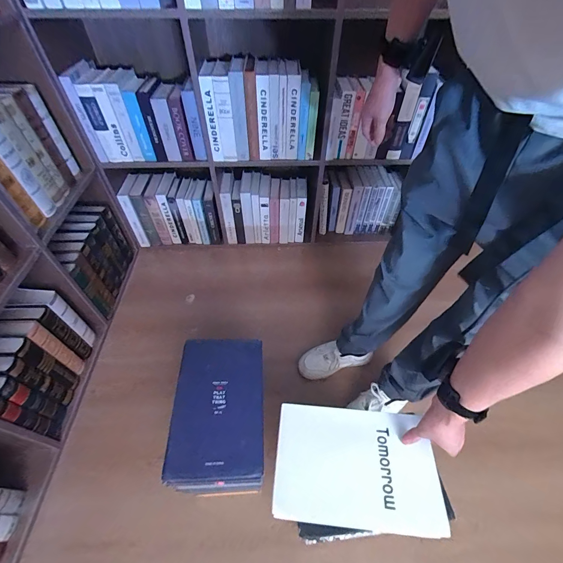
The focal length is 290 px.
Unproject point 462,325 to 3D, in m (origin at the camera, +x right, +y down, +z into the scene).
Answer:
(0.361, 0.088, 0.584)

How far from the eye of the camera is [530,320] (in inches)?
10.39

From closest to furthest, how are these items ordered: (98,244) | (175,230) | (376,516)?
1. (376,516)
2. (98,244)
3. (175,230)

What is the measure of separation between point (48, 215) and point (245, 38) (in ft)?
2.807

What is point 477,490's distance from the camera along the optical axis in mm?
798

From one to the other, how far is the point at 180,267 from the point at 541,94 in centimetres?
124.2

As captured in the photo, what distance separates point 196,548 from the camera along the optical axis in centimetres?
71.3

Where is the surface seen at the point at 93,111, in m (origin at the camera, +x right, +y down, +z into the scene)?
(-0.576, -0.521, 0.898)

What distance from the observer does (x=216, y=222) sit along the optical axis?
4.099 ft

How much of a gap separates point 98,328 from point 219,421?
2.364 feet

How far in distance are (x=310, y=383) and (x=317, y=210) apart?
698 millimetres

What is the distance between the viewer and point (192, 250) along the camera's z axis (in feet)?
4.406

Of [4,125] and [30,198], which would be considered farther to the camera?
[30,198]

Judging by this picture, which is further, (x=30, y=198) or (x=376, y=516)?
(x=30, y=198)

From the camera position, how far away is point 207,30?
965mm

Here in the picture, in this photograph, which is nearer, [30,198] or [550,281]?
[550,281]

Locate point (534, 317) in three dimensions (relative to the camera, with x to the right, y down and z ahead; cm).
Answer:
(22.5, 3.2, 26.0)

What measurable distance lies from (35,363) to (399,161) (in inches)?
51.12

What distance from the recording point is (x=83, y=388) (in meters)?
0.936

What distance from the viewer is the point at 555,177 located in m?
0.376

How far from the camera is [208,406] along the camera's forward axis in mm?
576

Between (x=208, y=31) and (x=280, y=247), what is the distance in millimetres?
816

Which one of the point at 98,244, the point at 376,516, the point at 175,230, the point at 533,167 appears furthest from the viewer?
the point at 175,230
